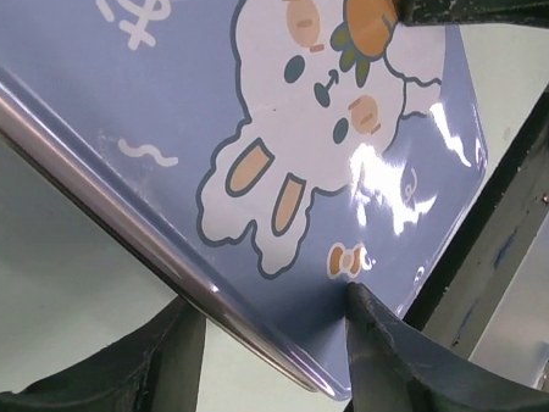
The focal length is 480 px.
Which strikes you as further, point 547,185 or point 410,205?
point 547,185

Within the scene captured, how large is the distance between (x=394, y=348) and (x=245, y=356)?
13.3cm

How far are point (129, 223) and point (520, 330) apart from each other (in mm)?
587

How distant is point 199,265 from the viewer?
103 millimetres

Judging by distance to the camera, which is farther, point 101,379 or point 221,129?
point 221,129

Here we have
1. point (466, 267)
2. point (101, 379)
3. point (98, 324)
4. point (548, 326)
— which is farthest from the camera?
point (548, 326)

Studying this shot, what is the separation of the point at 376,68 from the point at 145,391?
101 mm

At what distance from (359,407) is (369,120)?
77 millimetres

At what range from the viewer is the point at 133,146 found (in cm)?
8.9

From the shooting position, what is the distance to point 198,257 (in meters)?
0.102

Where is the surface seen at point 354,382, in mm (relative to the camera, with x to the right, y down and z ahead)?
(21, 47, 122)

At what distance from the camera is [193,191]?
0.099 m

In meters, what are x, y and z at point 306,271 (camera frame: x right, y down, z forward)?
(0.009, 0.018, 0.127)

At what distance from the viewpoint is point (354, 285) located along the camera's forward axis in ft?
0.451

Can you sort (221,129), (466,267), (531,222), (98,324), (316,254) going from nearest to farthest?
(221,129), (316,254), (98,324), (466,267), (531,222)

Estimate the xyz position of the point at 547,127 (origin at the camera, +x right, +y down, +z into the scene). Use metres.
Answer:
(0.240, -0.069, 0.419)

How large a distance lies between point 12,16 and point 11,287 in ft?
0.277

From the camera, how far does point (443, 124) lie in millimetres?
162

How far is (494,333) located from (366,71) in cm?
43.4

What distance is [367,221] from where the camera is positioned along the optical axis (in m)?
0.142

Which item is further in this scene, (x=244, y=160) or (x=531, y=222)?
(x=531, y=222)

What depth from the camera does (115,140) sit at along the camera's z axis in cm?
8.7

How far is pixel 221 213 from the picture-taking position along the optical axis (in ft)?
0.344
